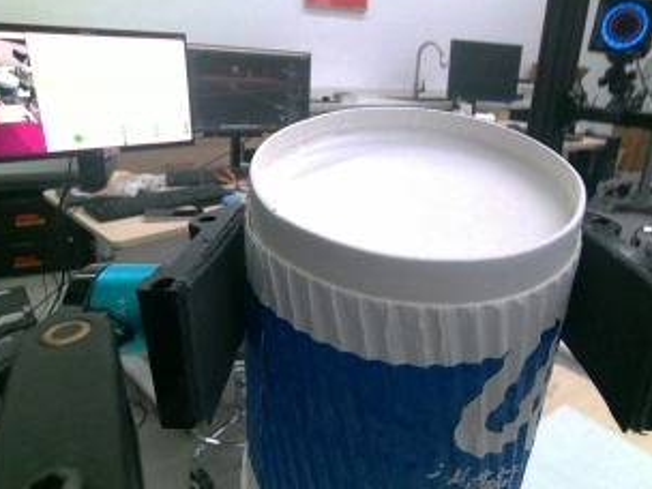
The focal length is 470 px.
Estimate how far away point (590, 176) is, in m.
4.113
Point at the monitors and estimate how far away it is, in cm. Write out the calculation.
Pixel: (67, 86)
Opposite edges: (62, 25), (74, 153)
Size in the image = √((74 - 62)² + (153 - 25)²) = 129 px
Actual size ≈ 35.4 cm
Distance = focal length · actual size / size in the image = 470 · 35.4 / 129 = 129.0 cm
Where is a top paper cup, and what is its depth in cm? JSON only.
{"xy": [406, 297], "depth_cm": 6.8}
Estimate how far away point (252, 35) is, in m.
2.849
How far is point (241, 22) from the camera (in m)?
2.793
